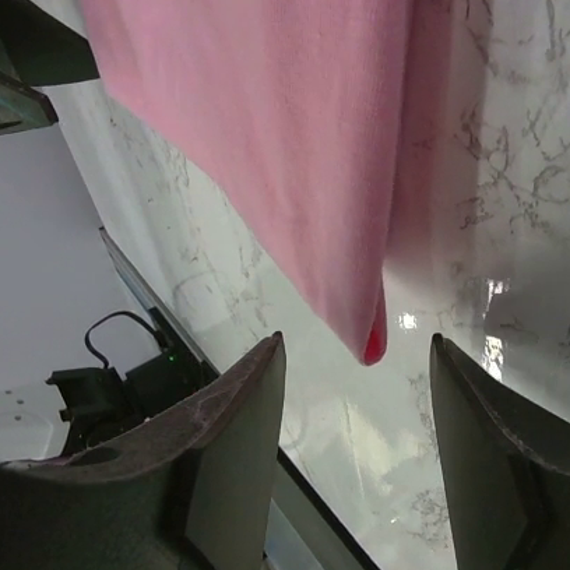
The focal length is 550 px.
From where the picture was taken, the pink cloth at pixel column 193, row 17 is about 0.185 m away.
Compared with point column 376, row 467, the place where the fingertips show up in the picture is higher.
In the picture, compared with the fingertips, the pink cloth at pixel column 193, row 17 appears higher.
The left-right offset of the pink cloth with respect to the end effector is 0.055 m left.
